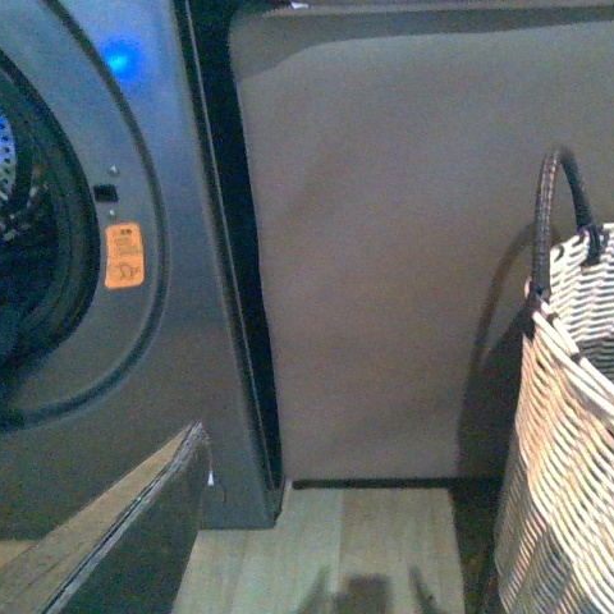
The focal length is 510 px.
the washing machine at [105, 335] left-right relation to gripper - Left.
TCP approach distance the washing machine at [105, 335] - 30.8 cm.
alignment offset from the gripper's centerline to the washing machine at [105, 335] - Left 24.4 cm, then down 17.6 cm.
